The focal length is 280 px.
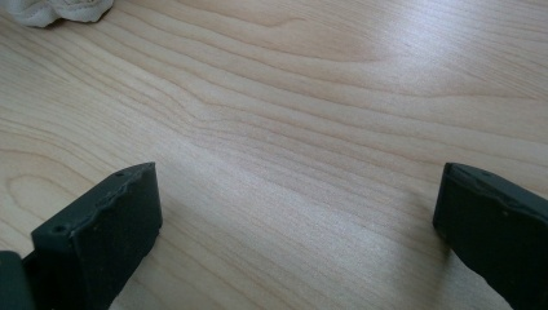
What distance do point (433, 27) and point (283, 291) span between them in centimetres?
14.1

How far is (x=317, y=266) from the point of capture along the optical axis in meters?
0.091

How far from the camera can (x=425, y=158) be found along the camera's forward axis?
0.353 ft

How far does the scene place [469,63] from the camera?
5.07 inches

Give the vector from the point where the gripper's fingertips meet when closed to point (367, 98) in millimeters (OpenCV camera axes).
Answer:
(32, -31, 8)

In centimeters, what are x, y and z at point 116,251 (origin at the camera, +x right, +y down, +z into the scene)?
(-3.6, 2.3, 6.5)

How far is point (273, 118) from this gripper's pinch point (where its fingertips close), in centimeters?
2.4

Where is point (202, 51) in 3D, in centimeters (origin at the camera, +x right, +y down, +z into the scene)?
(-3.4, -4.9, 13.3)

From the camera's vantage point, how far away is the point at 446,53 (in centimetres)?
13.2

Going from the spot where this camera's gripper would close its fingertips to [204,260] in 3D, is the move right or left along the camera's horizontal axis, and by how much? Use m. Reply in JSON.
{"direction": "left", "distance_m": 0.031}

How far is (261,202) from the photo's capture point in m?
0.100

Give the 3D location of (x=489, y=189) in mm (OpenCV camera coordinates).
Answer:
(52, 8, 67)

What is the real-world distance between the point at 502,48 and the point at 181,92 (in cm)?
15.1

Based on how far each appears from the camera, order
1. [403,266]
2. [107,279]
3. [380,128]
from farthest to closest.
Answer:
1. [380,128]
2. [403,266]
3. [107,279]

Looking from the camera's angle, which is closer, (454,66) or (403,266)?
(403,266)

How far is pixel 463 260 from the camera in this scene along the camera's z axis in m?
0.074

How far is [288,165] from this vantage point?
107 mm

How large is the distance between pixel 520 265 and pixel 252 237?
0.070m

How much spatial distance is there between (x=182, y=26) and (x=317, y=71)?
0.237 feet

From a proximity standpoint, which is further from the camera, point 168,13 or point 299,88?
point 168,13

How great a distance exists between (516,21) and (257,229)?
164mm

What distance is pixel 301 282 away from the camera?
0.089 m

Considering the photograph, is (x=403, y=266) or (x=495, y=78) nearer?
(x=403, y=266)

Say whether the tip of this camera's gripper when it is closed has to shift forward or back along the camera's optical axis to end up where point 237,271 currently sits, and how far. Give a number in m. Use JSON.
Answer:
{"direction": "back", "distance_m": 0.022}

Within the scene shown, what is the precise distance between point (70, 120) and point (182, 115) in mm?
47

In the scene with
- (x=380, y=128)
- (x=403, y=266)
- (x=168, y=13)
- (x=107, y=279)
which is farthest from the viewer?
(x=168, y=13)

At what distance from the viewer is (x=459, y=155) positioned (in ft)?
0.354
